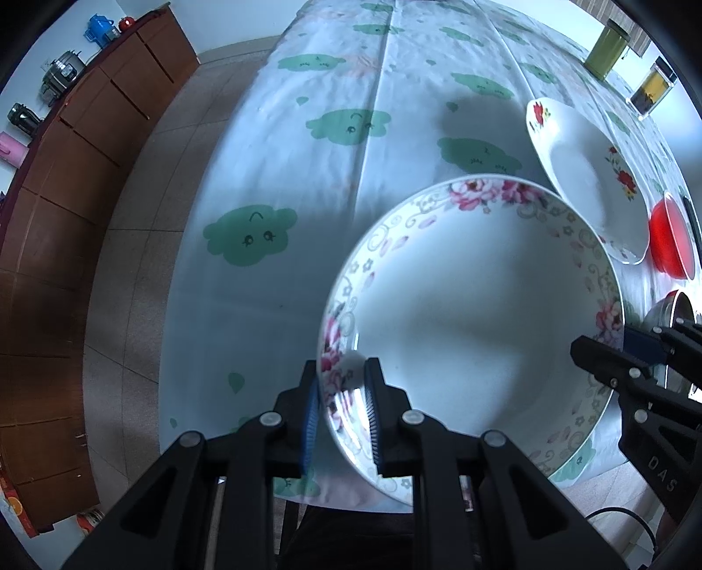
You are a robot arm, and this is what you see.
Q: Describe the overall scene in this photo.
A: Black gripper jaws hold the rim of a large decorated plate above a table with a printed cover. Another plate, a red bowl and a couple of upright containers are on the right side of the table. Brown cabinets with kettles and other kitchenware on top run along the left, beside a tiled floor.
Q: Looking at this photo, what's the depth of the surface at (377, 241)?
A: The surface at (377, 241) sits about 11.3 cm away.
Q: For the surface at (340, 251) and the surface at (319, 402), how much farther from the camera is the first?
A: Something like 6.2 cm.
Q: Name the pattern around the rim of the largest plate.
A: Pink flowers and scrollwork
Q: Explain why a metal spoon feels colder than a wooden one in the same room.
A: Metal conducts heat away from your hand faster than wood does.
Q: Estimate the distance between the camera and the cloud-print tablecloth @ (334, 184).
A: 17.4 cm, roughly.
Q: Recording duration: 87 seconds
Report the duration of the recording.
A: The recording lasts 87 seconds.
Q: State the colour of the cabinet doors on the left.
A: Brown
